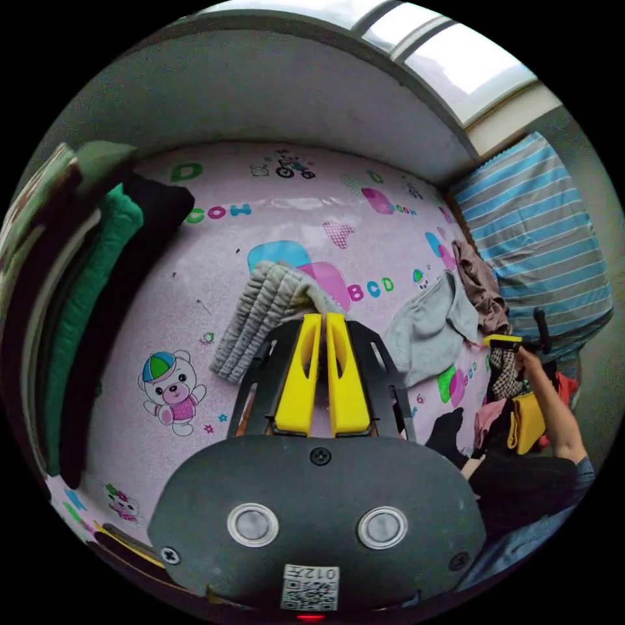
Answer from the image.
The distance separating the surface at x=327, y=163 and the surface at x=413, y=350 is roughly 704mm.
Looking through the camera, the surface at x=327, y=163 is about 541mm away.
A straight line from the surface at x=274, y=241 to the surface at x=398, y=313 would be 371mm long.
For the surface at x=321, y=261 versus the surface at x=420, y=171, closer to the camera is the surface at x=321, y=261.
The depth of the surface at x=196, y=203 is 329mm.
